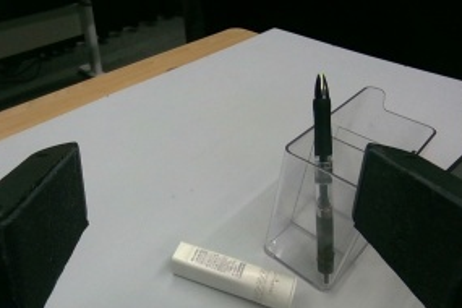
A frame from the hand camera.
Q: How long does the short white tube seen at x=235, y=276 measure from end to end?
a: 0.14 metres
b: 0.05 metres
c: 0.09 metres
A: c
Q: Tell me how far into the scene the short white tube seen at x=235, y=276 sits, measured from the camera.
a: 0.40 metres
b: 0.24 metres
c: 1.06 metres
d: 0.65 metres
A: b
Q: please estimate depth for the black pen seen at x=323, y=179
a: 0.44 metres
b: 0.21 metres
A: b
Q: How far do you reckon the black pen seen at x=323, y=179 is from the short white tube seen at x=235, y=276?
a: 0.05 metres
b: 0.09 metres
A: b
